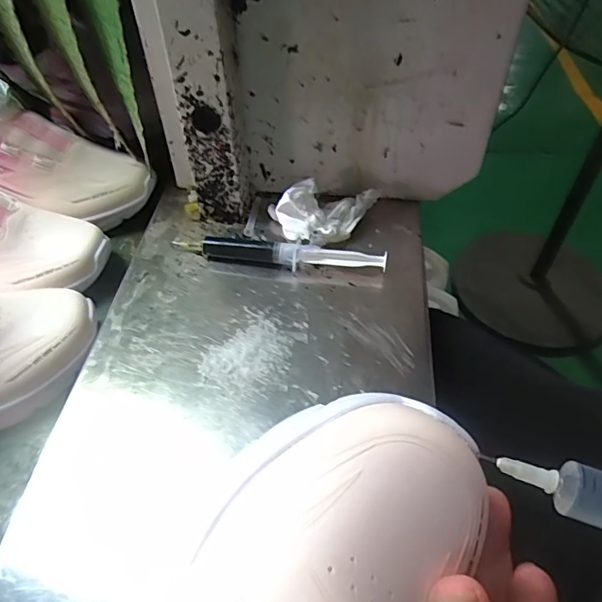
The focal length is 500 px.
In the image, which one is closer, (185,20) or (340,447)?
(340,447)

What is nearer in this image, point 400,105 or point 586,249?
point 400,105

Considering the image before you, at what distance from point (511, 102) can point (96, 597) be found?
1972 mm

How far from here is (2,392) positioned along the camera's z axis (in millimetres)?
322

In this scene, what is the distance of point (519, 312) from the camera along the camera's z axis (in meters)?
1.178

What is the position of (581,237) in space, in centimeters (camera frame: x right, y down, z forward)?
(72.7, -16.5, 128.5)

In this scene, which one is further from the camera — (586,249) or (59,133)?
(586,249)

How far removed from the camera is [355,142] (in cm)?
40.5

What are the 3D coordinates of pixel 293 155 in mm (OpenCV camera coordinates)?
(-6, -124, 420)

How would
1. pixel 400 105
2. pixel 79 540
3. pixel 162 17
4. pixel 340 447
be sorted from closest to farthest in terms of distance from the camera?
pixel 340 447
pixel 79 540
pixel 162 17
pixel 400 105

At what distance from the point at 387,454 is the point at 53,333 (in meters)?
0.272

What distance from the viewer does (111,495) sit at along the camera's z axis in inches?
11.12

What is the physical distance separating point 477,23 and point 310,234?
0.180m

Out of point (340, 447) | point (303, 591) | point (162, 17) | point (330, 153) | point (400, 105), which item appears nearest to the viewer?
point (303, 591)

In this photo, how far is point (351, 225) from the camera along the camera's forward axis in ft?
1.339

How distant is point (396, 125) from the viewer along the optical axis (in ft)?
1.276

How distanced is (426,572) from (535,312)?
1157mm

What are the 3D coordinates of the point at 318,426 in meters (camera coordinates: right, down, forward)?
(0.006, 0.042, 0.167)

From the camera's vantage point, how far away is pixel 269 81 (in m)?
0.372

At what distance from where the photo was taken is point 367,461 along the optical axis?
149 mm

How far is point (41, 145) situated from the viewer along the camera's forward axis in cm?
42.2

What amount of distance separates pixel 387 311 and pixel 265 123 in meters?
0.180

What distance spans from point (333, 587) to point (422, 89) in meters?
0.337
